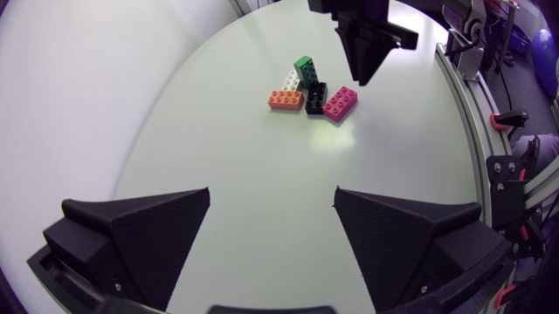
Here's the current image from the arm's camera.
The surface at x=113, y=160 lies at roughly 50.1cm from the camera.
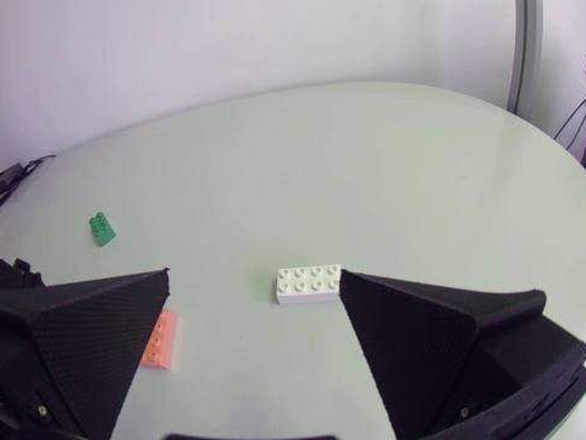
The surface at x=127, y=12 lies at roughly 46.2cm from the camera.
